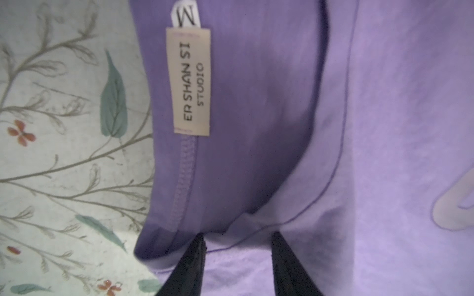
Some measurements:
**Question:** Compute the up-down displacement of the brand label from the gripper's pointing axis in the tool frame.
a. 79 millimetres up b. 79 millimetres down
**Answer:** a

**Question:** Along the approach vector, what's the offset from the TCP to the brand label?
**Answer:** 14 millimetres.

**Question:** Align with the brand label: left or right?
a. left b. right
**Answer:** a

